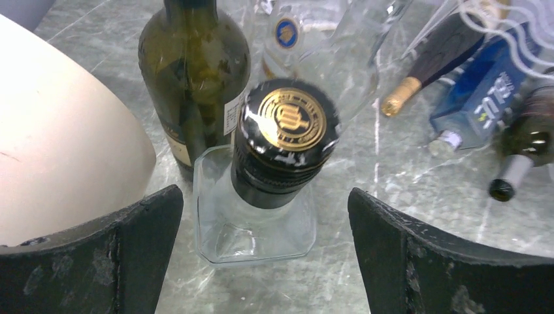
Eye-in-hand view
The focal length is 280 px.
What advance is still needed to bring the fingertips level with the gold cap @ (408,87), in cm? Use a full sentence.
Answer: Counting only the direction the gripper points, the gold cap @ (408,87) is ahead of the jaw tips by 25.6 centimetres.
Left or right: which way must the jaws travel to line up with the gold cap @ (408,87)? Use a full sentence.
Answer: For alignment with the gold cap @ (408,87), the direction of travel is right.
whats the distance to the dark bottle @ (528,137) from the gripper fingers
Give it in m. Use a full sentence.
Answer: The distance from the fingertips to the dark bottle @ (528,137) is 0.440 metres.
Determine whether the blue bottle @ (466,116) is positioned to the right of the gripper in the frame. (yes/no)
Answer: Yes
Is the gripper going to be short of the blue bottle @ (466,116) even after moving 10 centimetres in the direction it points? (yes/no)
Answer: Yes
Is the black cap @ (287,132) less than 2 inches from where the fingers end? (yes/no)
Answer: No
